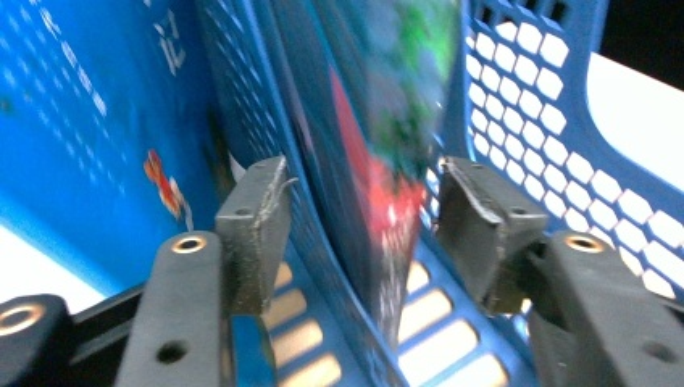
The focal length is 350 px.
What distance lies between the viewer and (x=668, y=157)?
0.302 meters

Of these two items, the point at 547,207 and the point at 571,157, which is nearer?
the point at 571,157

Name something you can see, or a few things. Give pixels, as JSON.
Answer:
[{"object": "blue lattice divider", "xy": [242, 79]}]

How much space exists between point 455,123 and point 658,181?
0.109 metres

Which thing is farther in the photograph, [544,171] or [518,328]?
[544,171]

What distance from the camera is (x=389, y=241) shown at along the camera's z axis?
0.099m

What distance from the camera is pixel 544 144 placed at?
229mm

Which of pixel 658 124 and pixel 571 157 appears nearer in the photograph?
pixel 571 157

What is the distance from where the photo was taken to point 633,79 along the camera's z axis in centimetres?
37.5

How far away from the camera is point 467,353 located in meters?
0.207

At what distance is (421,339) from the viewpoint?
0.214m

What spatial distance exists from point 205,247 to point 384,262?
0.181 ft

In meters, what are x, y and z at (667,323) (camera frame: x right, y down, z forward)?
(0.049, 0.020, 0.053)

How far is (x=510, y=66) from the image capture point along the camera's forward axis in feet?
0.746

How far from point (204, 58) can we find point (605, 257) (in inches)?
8.09

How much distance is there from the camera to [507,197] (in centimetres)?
8.2

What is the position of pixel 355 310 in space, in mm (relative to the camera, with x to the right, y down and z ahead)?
(6, 48, 145)

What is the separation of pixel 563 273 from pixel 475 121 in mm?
238
